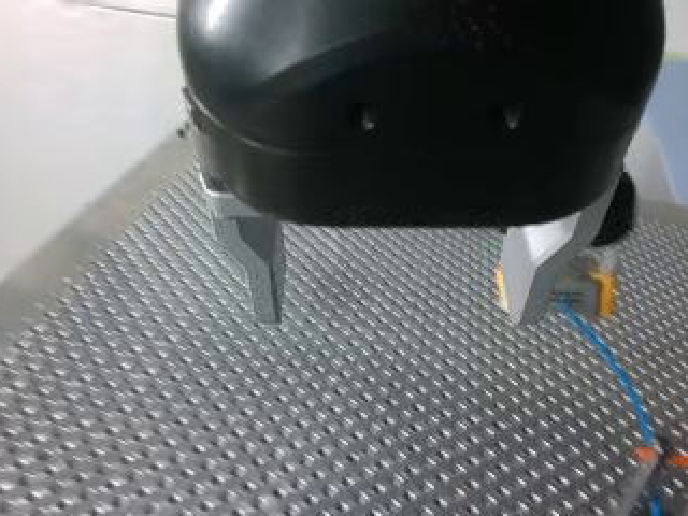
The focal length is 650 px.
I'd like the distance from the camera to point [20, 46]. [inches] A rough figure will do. Roughly 55 inches
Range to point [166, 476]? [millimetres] Roughly 407 millimetres
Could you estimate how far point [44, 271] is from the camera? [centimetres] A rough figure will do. Roughly 58 centimetres
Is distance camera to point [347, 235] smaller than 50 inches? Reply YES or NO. YES
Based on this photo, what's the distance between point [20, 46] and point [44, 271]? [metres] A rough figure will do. Roughly 1.03 metres
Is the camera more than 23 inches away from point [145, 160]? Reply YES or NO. YES
